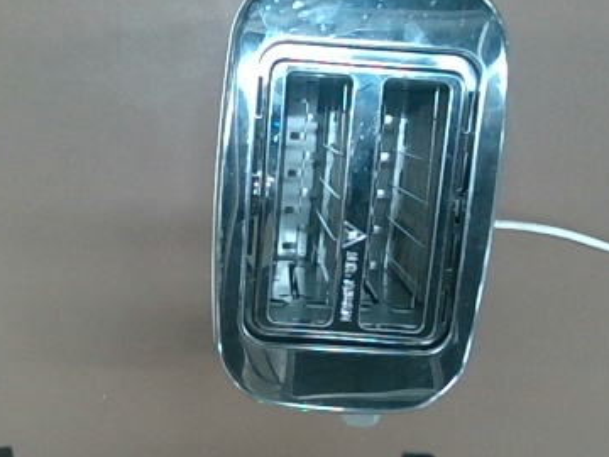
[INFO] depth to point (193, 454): 57.7 cm.
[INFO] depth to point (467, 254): 37.2 cm.
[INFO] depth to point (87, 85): 51.8 cm.
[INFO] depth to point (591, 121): 55.0 cm.
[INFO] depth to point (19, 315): 54.5 cm.
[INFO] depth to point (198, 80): 52.3 cm.
